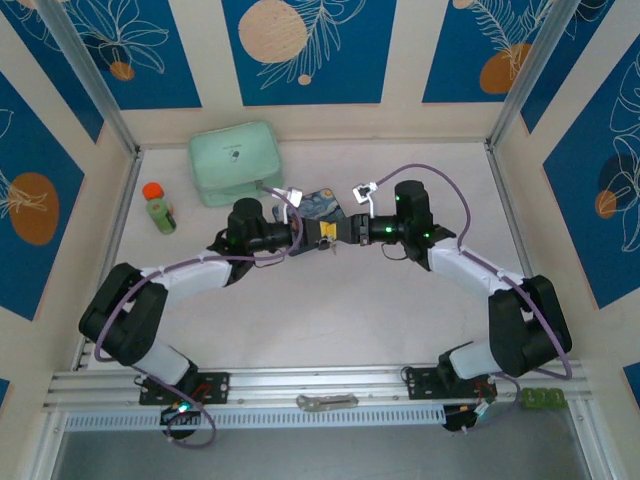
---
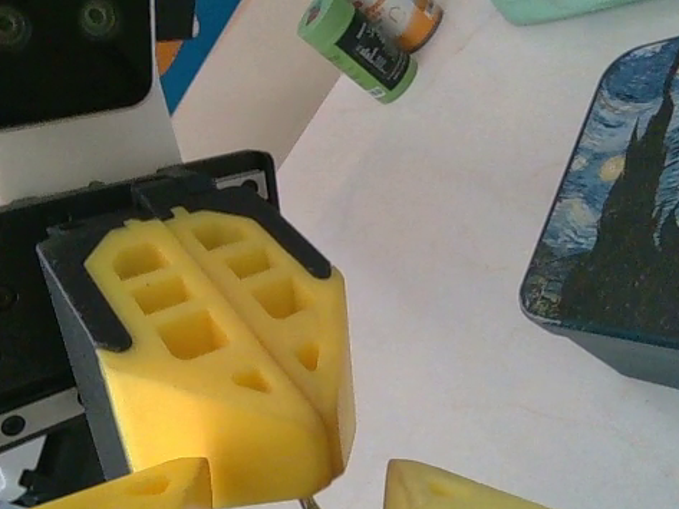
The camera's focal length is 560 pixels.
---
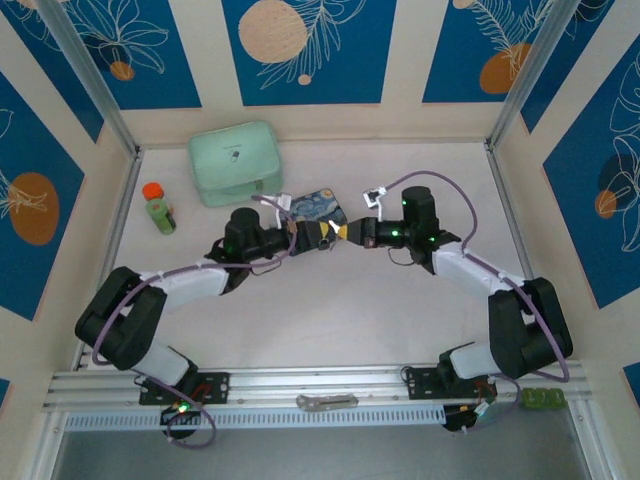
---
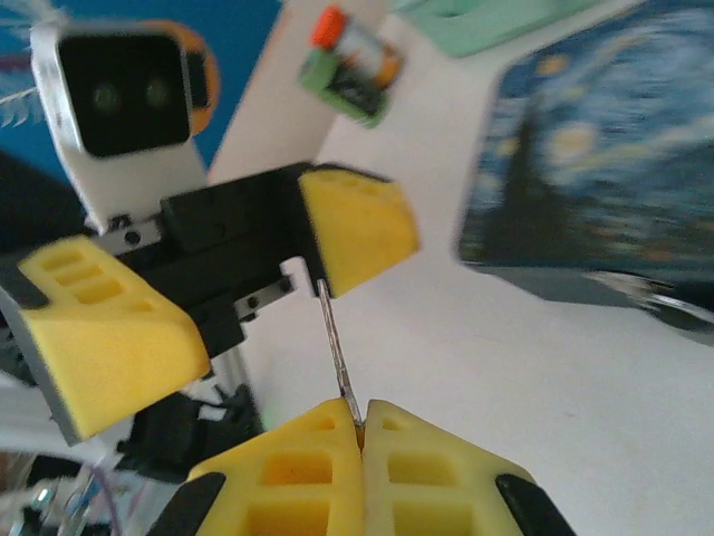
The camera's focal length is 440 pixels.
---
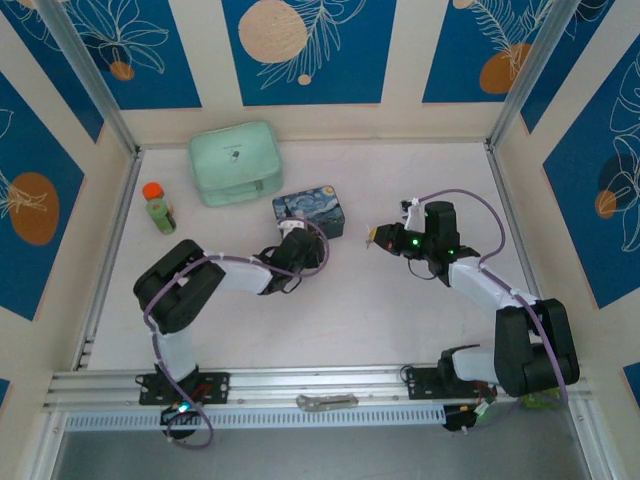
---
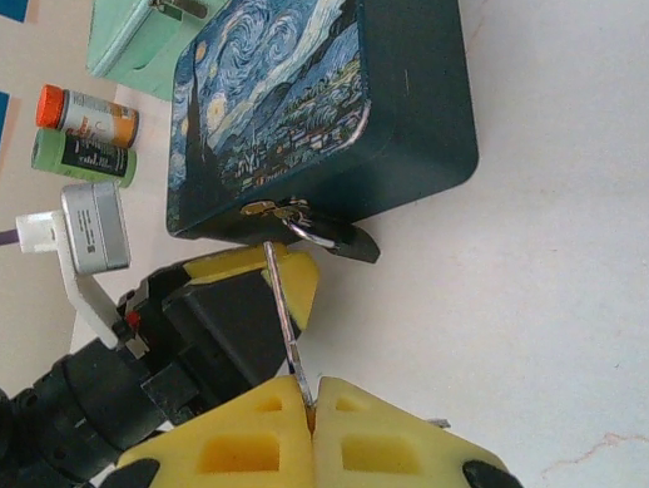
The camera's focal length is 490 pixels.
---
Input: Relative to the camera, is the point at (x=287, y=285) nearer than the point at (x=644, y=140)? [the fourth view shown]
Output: No
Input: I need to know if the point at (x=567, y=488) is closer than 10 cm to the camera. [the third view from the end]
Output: No
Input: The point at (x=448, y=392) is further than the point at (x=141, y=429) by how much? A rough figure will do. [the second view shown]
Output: The point at (x=448, y=392) is farther by 25 cm.
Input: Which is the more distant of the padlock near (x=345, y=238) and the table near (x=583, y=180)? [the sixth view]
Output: The padlock is farther.
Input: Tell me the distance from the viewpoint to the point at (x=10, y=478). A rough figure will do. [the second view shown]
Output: I'd estimate 39 cm.
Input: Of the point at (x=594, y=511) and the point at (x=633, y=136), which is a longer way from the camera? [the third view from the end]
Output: It would be the point at (x=594, y=511).
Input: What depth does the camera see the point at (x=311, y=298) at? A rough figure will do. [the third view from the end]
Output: Estimated at 54 cm.
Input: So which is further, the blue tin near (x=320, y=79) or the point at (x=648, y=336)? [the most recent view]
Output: The blue tin near (x=320, y=79) is more distant.
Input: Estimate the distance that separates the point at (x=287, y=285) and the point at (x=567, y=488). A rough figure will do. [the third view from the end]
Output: I'd say 18 cm.
